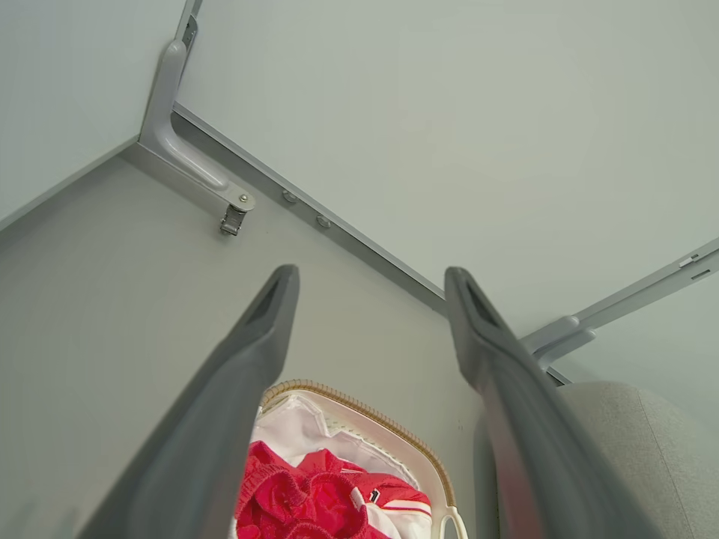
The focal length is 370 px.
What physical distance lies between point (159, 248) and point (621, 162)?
2.655 ft

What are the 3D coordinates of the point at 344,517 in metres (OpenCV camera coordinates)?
(-0.016, 0.288, 0.403)

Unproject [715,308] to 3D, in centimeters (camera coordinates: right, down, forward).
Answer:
(78.3, 8.5, 75.5)

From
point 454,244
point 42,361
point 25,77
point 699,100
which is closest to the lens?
point 25,77

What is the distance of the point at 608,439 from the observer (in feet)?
1.78

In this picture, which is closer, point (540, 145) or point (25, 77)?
point (25, 77)

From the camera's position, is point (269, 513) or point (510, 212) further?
point (510, 212)

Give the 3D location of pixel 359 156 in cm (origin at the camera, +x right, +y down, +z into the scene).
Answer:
(0.2, -22.1, 72.0)

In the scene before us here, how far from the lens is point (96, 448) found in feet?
1.34

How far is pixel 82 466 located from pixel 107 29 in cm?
49.2

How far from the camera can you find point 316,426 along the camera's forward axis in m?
0.48

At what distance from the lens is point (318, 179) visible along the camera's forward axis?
2.526 feet

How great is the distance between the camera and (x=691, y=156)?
23.27 inches

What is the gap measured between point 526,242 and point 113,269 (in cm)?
76.1

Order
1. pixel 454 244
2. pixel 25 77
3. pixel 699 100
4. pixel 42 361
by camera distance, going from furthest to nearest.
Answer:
pixel 454 244
pixel 699 100
pixel 42 361
pixel 25 77

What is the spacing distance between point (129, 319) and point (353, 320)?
1.352 feet

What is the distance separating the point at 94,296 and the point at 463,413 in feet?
2.43

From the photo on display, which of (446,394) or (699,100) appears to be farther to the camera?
(446,394)

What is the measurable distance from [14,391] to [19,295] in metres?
0.13

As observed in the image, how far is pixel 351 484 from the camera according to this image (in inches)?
16.61

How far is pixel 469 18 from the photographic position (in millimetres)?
545

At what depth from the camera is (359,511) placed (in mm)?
402

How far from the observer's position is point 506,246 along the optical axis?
0.78m
